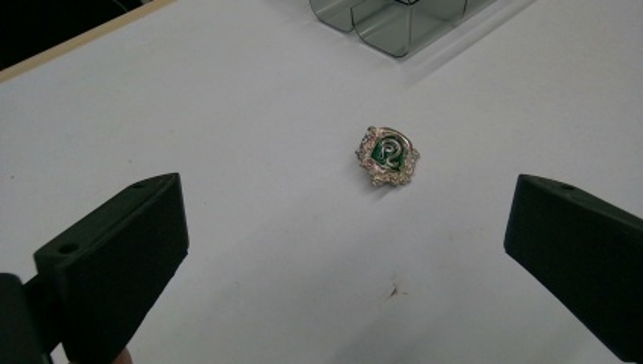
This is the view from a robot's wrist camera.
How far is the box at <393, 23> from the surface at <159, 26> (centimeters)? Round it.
27 cm

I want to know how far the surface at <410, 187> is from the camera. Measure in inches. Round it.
7 in, roughly.

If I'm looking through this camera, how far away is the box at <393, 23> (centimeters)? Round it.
Roughly 23 cm.

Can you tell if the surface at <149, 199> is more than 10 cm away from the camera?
no

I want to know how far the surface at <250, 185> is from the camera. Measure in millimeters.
It's roughly 201 mm from the lens.

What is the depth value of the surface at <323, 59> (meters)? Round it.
The camera is 0.27 m from the surface at <323, 59>.

